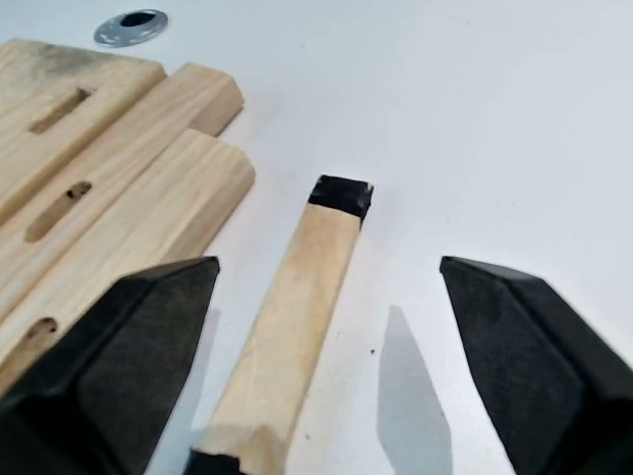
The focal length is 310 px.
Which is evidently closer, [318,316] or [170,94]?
[318,316]

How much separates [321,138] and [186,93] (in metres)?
0.075

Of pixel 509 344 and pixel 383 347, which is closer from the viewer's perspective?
pixel 509 344

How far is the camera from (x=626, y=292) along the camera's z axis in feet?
0.372

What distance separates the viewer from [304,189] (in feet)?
0.506

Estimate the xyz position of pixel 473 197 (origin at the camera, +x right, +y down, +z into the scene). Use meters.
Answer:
(0.073, -0.019, 0.145)

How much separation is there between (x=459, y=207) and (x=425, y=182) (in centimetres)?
2.0

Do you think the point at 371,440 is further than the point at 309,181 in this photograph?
No

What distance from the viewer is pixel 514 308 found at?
6.2 centimetres

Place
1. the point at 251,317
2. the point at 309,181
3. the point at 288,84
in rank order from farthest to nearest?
the point at 288,84 > the point at 309,181 > the point at 251,317

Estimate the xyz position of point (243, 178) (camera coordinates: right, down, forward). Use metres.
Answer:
(-0.033, -0.027, 0.144)

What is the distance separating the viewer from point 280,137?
17.6 centimetres

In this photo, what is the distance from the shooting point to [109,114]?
0.530 ft

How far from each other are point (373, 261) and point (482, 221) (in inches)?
2.08

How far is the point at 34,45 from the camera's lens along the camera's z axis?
21.3 centimetres

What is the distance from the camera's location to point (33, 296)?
0.108m

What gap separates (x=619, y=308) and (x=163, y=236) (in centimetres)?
17.2

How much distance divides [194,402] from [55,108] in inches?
6.68

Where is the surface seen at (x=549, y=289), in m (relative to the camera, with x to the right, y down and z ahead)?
(0.050, 0.011, 0.065)

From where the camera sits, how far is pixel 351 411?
0.324 ft

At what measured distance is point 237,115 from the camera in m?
0.191

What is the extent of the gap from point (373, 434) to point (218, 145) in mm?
133

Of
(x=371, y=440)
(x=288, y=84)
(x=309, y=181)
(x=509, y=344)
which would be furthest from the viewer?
(x=288, y=84)
